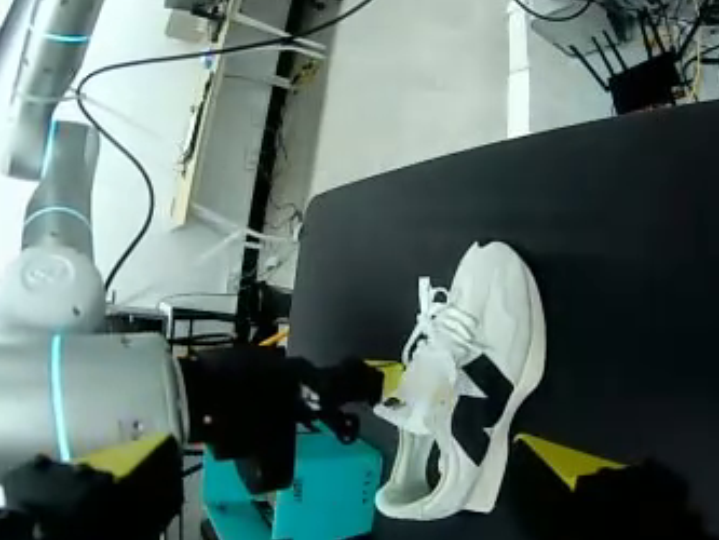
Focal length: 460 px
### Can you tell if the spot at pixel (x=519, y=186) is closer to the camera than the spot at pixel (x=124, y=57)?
Yep.

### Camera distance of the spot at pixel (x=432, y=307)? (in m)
~0.42 metres.

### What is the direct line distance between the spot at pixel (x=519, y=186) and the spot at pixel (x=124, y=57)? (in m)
~3.47 metres.

